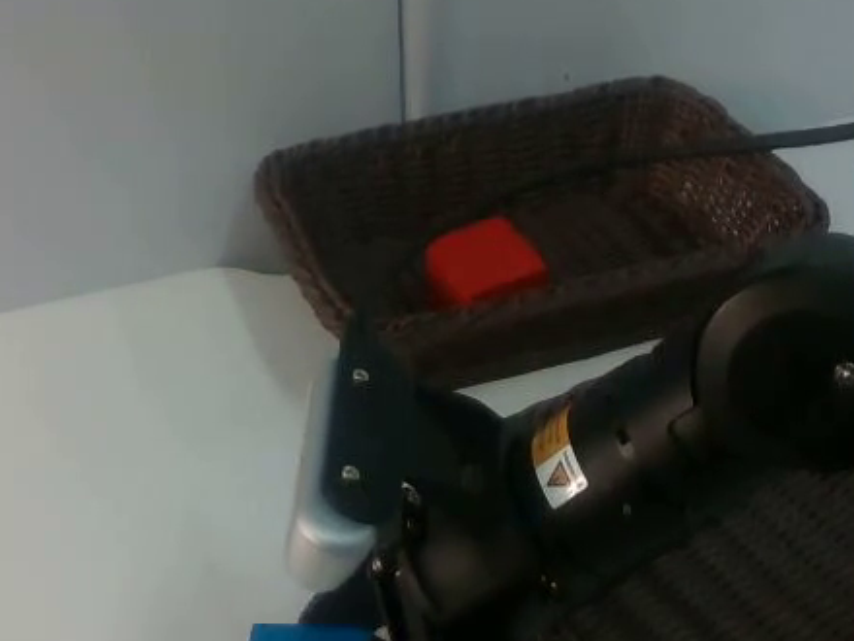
need width of the red cube
Tell me briefly.
The red cube measures 2.3 in across.

